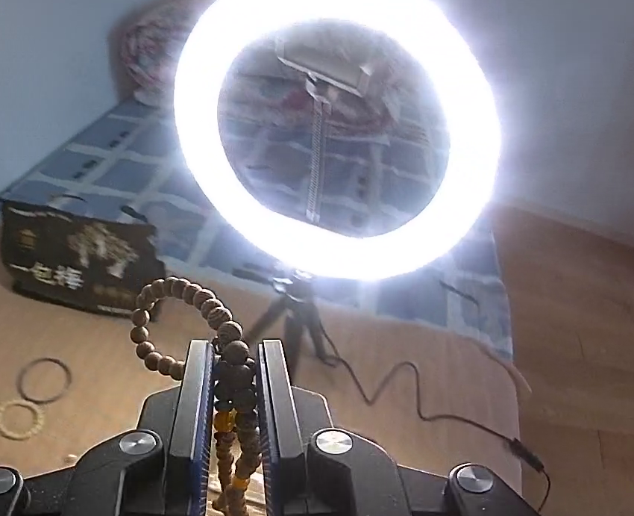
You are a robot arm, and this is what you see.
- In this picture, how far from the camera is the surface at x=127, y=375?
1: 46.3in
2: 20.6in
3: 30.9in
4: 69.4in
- 2: 20.6in
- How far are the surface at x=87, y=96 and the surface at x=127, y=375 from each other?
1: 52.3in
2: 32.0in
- 2: 32.0in
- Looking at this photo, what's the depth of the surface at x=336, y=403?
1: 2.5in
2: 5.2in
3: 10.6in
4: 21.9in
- 4: 21.9in
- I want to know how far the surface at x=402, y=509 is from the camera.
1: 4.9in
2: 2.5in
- 2: 2.5in
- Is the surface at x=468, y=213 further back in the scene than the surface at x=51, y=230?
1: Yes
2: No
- 2: No
